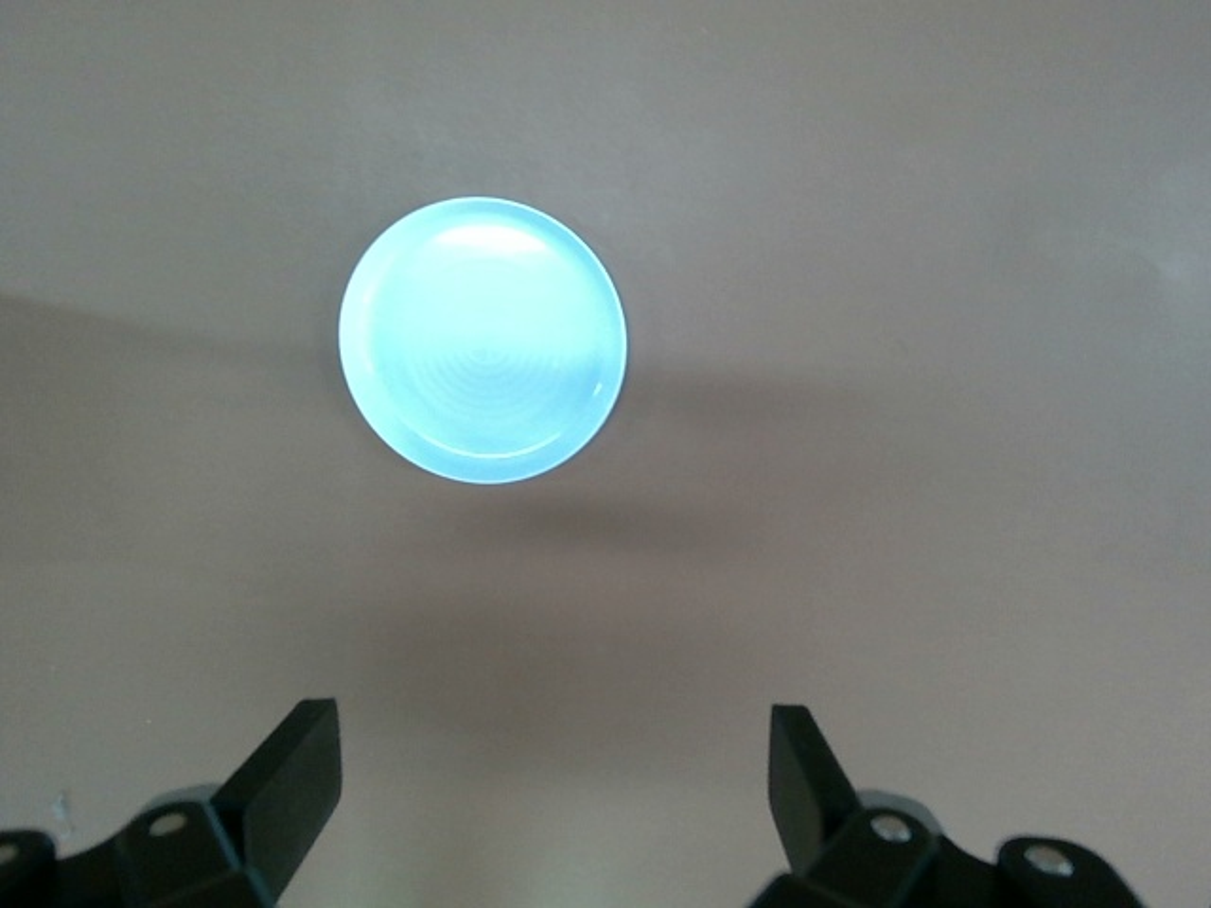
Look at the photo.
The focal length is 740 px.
(1) Wider than 37 centimetres? I mean the plate at (x=483, y=341).
[1] Yes
[2] No
Solution: 2
